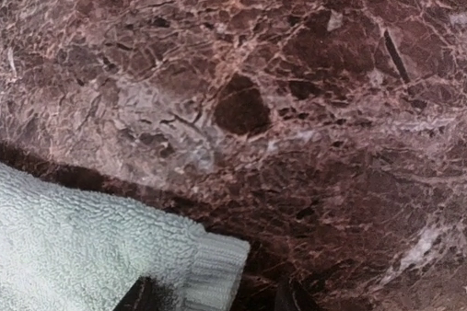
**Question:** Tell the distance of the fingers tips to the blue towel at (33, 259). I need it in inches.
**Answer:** 2.7 inches

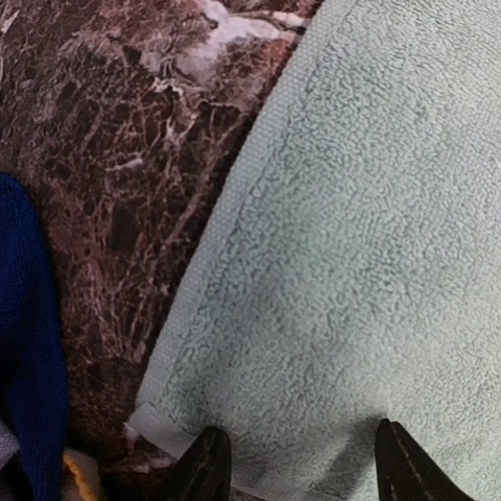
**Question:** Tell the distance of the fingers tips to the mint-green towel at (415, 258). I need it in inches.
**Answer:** 2.4 inches

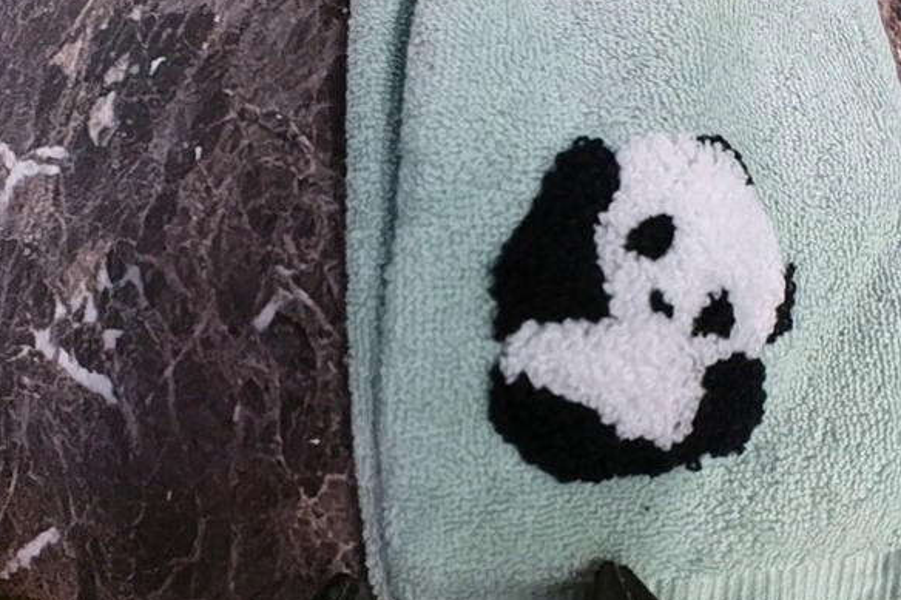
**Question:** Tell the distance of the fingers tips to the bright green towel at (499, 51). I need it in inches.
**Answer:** 4.0 inches

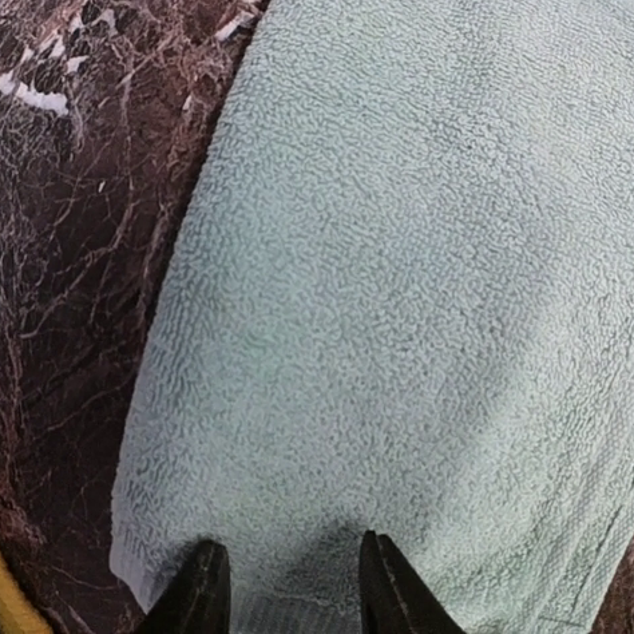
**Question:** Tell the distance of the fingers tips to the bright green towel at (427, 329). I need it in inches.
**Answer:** 2.3 inches

